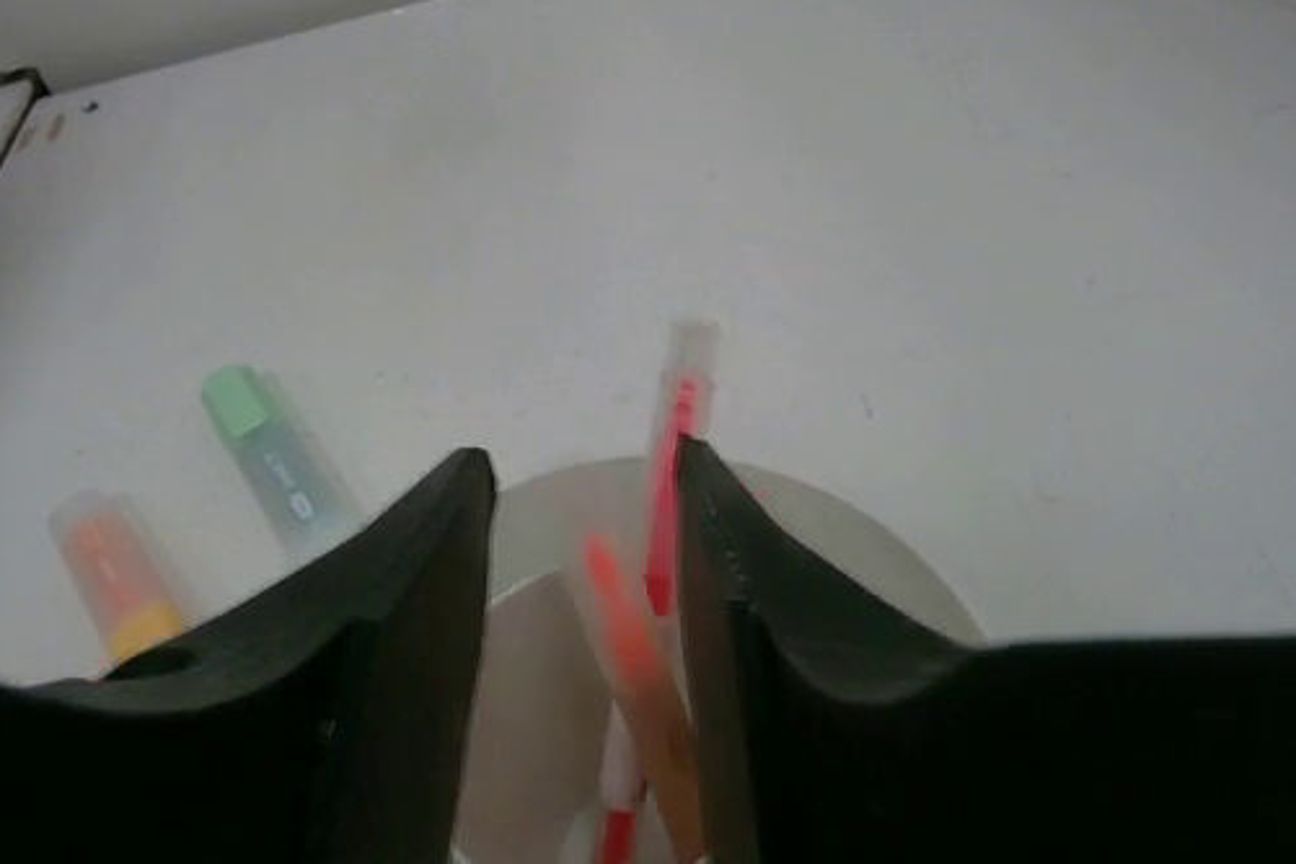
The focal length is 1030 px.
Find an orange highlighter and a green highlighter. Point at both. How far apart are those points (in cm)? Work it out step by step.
Orange highlighter: pixel (135, 611), depth ≈ 33.3 cm
Green highlighter: pixel (301, 505), depth ≈ 35.5 cm
Offset across the image ≈ 5.8 cm
Depth offset = 35.5 − 33.3 = 2.2 cm
Straight-line distance = √(offset across the image² + depth offset²) = √(5.8² + 2.2²) = 6.2 cm
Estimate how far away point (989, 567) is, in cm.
30.2
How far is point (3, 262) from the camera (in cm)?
52.4
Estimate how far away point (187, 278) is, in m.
0.483
